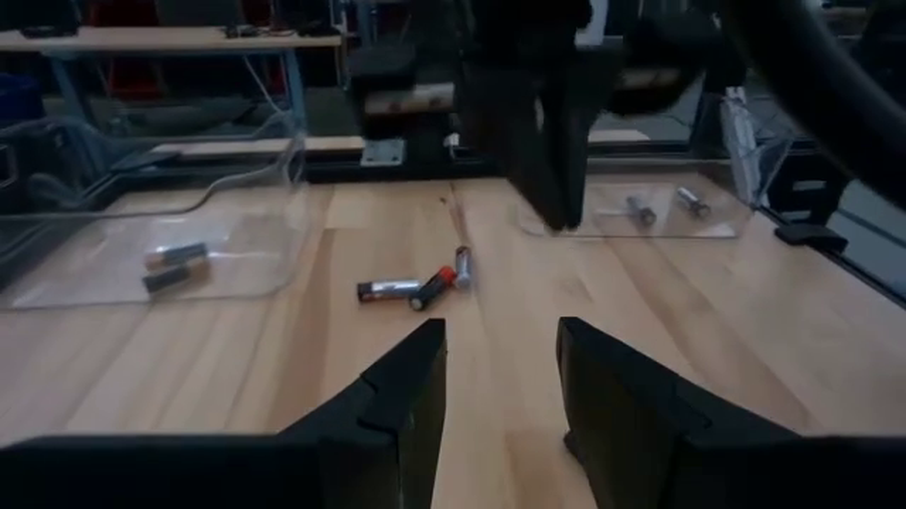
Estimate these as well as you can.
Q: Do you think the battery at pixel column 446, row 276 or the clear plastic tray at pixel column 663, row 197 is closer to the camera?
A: The battery.
